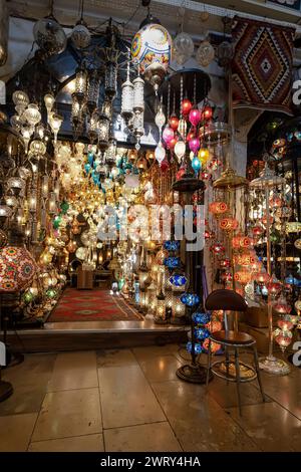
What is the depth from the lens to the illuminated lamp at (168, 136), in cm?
349.0
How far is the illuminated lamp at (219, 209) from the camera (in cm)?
310.5
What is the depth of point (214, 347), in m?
3.043
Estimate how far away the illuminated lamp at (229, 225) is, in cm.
309.6
